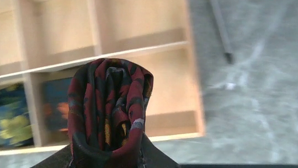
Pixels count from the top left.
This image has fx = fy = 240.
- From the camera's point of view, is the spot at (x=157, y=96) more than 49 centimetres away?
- no
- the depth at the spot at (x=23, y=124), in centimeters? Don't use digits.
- thirty-one centimetres
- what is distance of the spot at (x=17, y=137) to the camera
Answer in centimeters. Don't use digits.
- thirty-one centimetres
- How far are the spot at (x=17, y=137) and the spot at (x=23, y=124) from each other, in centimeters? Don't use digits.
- two centimetres
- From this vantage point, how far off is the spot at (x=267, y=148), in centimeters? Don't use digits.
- thirty-two centimetres
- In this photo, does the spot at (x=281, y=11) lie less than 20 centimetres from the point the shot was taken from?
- no
